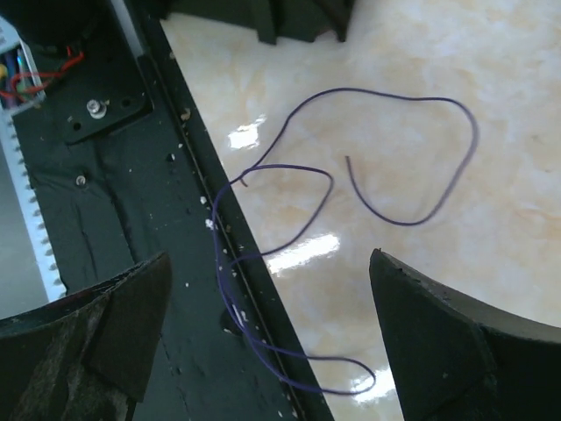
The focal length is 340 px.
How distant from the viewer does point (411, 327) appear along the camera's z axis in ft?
0.343

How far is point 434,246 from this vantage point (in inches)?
8.60

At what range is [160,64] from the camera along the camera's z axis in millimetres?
262

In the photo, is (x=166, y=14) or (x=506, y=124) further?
(x=166, y=14)

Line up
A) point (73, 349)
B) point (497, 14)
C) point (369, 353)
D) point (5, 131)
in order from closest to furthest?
point (73, 349)
point (369, 353)
point (497, 14)
point (5, 131)

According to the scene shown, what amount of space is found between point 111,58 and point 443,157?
0.251m

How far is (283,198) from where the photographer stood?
0.234 meters

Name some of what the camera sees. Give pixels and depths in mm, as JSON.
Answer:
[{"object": "rail", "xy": [105, 219], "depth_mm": 238}]

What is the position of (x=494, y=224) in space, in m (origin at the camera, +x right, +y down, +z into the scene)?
(0.137, 0.007, 0.217)

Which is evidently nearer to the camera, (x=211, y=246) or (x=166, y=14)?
(x=211, y=246)

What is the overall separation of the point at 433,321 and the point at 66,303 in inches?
3.80

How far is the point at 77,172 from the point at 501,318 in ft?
0.868

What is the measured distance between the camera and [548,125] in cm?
22.3

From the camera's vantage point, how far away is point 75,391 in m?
0.076

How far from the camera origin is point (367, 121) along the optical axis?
0.237 metres

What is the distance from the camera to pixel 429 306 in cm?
9.3

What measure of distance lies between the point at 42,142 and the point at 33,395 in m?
0.247

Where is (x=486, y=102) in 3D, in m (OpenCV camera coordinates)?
(0.139, -0.075, 0.230)
